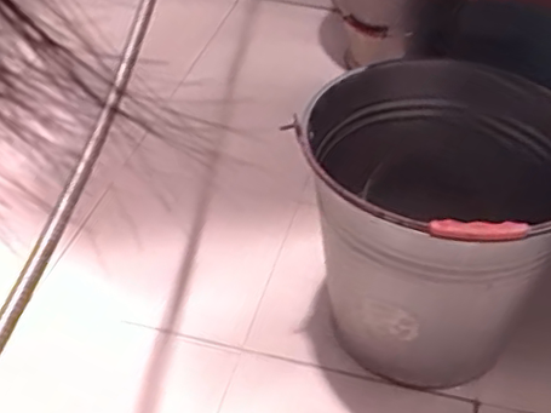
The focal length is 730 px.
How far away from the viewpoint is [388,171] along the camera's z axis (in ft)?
3.024

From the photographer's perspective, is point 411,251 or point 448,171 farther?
point 448,171

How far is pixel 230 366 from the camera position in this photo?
3.073 feet

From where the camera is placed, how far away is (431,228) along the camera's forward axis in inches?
25.45

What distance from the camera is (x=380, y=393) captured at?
895mm

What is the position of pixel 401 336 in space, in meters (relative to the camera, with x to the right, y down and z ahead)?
(0.140, 0.144, 0.801)

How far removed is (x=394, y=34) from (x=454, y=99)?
435mm

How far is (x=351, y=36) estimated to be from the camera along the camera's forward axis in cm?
136.8

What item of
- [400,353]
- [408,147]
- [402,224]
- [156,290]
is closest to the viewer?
[402,224]

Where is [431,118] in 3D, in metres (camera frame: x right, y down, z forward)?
(0.194, -0.110, 0.895)

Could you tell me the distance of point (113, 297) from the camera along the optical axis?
3.261 ft

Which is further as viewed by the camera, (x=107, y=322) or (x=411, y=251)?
(x=107, y=322)

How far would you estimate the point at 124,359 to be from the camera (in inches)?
37.21

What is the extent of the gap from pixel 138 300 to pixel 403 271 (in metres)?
0.422

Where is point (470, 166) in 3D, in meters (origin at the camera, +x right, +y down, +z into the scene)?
(0.237, -0.049, 0.876)

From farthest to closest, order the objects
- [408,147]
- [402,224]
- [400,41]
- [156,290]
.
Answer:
[400,41], [156,290], [408,147], [402,224]

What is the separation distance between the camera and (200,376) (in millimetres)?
928

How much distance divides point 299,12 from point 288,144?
0.507 m

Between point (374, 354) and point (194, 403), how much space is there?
0.231 m

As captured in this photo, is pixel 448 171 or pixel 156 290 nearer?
pixel 448 171

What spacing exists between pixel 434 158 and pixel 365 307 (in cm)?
21.6

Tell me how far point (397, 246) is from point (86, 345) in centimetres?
46.6

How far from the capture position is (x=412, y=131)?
0.912 m
